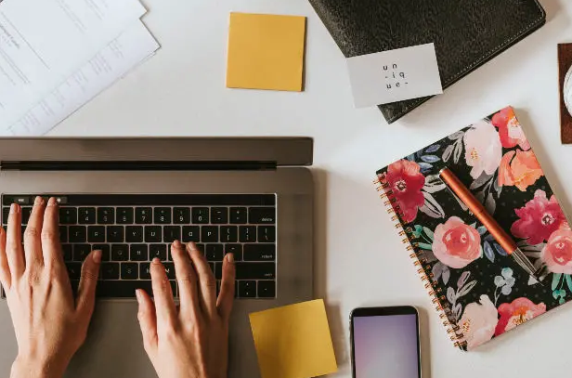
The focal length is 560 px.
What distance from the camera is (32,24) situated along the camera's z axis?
74 cm

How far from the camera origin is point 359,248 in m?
0.77

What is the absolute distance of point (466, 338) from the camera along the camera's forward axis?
2.50 ft

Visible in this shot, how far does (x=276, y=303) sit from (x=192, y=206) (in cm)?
17

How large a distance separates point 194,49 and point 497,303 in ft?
1.75

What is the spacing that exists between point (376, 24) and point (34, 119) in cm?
47

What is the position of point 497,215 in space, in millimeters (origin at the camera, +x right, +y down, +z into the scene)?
(283, 35, 761)

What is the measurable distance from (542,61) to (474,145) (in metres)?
0.15

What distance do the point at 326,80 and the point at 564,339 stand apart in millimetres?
478

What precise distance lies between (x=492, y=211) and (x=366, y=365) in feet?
0.88

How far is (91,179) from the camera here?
722 millimetres

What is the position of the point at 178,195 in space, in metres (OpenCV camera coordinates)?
(-0.14, 0.01, 0.73)

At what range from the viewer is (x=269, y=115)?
29.6 inches

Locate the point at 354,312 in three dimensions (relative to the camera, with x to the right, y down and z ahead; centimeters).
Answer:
(9, 17, 75)

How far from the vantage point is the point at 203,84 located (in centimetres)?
75

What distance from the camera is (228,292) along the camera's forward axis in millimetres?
730

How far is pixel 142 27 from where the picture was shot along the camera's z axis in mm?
744

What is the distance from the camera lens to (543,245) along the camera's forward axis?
2.50 ft
